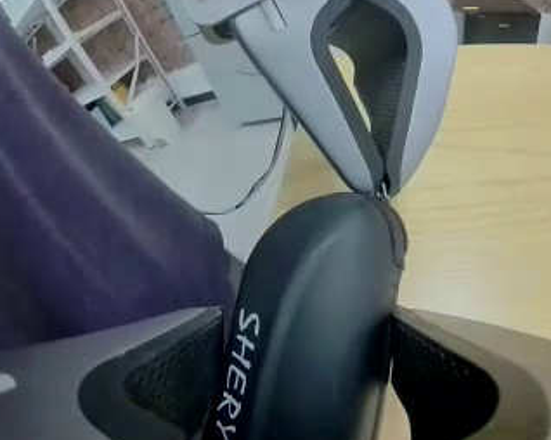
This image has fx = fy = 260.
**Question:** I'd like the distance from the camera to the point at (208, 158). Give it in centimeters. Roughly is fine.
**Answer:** About 167cm.

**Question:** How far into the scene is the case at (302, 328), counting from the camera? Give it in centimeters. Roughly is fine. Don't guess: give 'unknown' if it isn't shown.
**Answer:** About 8cm.

